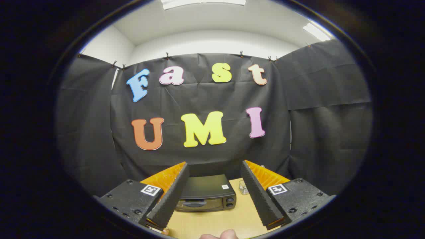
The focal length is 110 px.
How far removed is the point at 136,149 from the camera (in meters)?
0.699

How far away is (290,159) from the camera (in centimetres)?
89.2

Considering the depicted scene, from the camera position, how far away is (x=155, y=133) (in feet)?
2.532

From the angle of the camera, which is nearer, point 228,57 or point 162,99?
point 162,99

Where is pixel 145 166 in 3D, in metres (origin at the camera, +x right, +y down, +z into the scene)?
(-0.610, 0.449, 0.689)

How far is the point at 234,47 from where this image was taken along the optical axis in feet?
3.518

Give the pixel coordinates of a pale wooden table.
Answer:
[216, 222]

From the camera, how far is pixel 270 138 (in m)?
0.949

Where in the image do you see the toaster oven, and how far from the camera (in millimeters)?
[207, 194], 386 millimeters

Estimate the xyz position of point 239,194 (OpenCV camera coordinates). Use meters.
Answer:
(0.165, 0.578, 0.546)

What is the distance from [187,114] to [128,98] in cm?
63.8

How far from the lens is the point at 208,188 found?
0.444 m

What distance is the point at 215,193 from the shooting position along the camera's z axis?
1.289 feet

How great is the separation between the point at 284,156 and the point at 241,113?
728 millimetres

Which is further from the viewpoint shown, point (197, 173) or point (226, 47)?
point (226, 47)

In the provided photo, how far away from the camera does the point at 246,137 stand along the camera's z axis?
35.51 inches

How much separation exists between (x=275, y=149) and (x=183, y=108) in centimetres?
98.8

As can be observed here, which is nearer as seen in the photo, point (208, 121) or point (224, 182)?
point (224, 182)

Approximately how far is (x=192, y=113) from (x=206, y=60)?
0.667 meters
